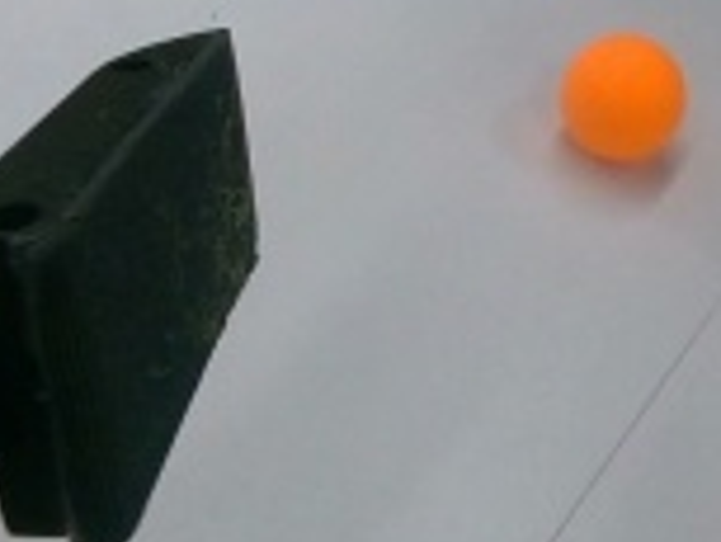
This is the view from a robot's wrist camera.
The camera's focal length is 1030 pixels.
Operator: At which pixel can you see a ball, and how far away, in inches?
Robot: [624, 96], 11.7 inches
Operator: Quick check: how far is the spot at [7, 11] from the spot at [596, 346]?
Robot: 8.7 inches
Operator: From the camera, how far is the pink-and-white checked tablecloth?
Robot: This photo doesn't show any pink-and-white checked tablecloth.
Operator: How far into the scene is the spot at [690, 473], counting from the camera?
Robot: 10.1 inches
